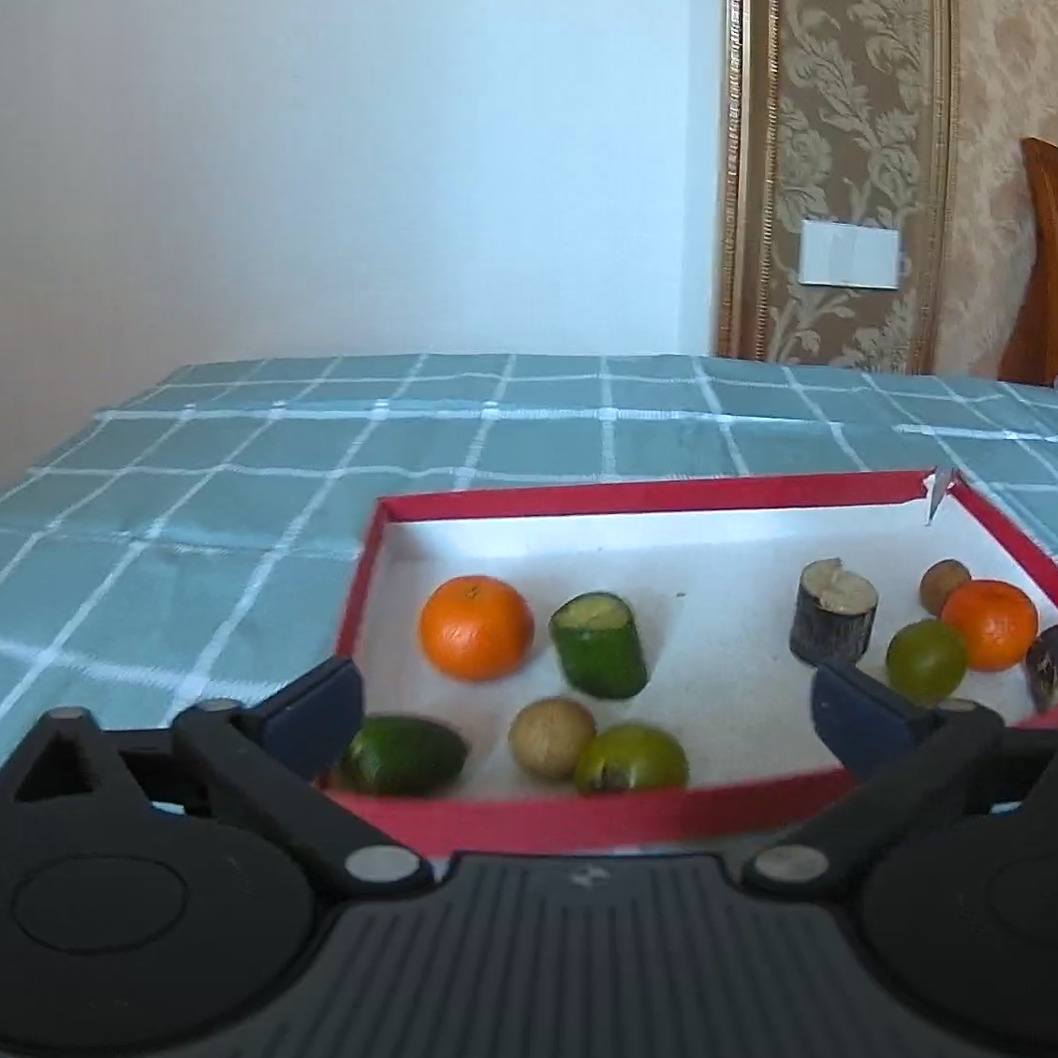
(1) Please work out how wide the orange at [474, 622] is.
Solution: 0.043 meters.
(2) How far off is the orange at [474, 622] from whoever took this picture?
Solution: 0.253 meters.
